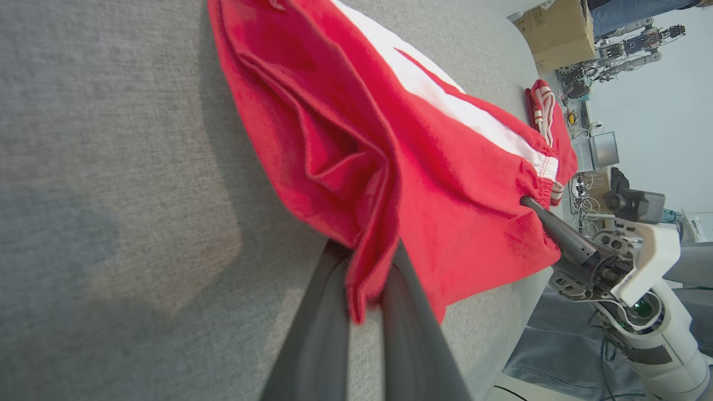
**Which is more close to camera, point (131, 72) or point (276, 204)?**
Point (131, 72)

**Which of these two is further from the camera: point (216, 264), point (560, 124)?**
Point (560, 124)

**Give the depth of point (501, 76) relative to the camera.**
13 in

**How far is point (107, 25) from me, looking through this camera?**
3 in

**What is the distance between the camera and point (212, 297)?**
4 in

